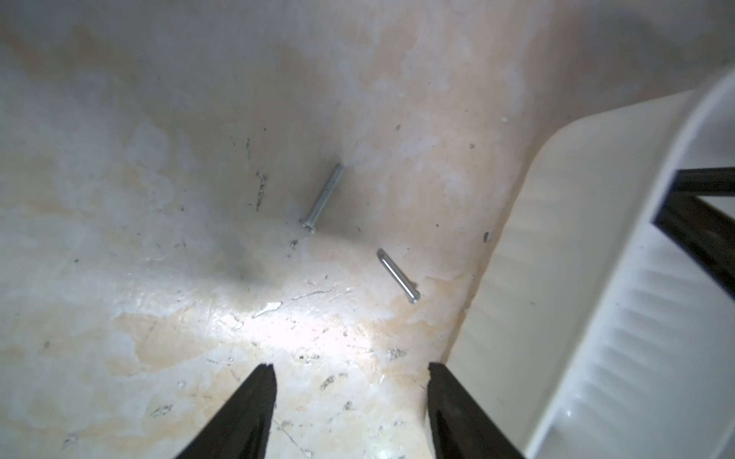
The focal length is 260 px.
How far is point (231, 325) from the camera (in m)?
0.125
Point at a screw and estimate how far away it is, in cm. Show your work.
Location: (310, 222)
Opposite edges: (306, 229), (337, 163)
Span in the image = √((337 − 306)² + (229 − 163)²) = 73 px
Actual span ≈ 3.3 cm
Depth = focal length × actual span ÷ span in the image = 260 × 3.3 ÷ 73 = 11.8 cm
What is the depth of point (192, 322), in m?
0.120
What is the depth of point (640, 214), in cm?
8.4
